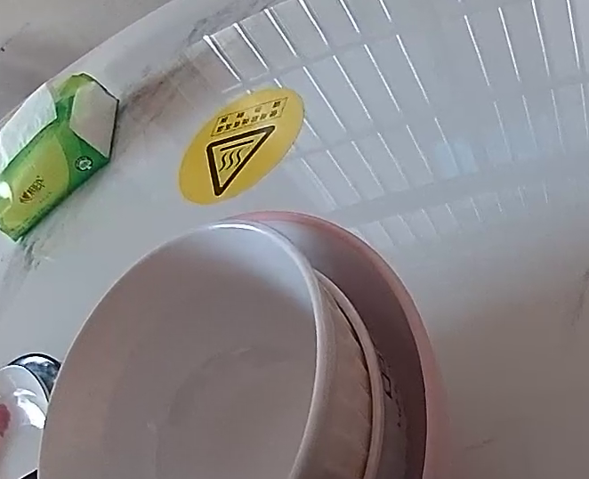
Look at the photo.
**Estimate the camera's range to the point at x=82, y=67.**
26.9 inches

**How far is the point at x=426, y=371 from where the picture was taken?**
4.8 inches

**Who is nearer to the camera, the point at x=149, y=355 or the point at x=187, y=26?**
the point at x=149, y=355

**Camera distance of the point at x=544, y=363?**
7.4 inches

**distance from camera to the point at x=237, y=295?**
6.4 inches

